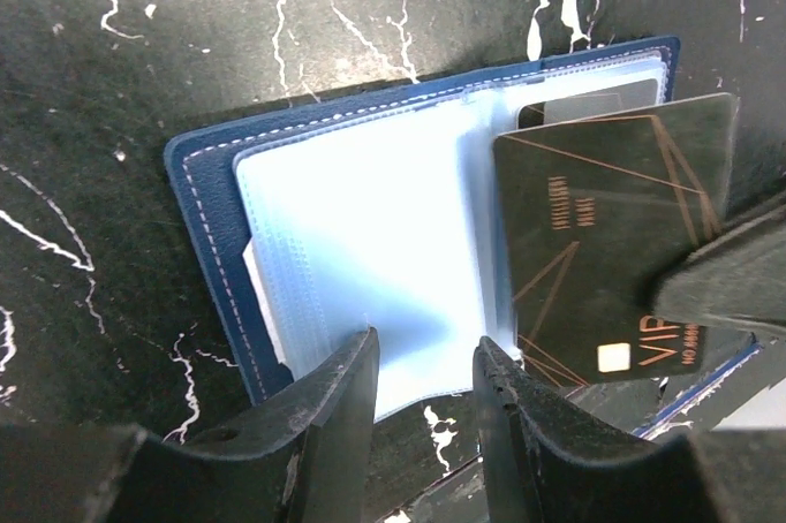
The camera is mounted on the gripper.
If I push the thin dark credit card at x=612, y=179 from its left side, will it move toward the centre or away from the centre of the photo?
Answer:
Away from the centre.
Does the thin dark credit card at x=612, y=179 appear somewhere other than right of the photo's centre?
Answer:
No.
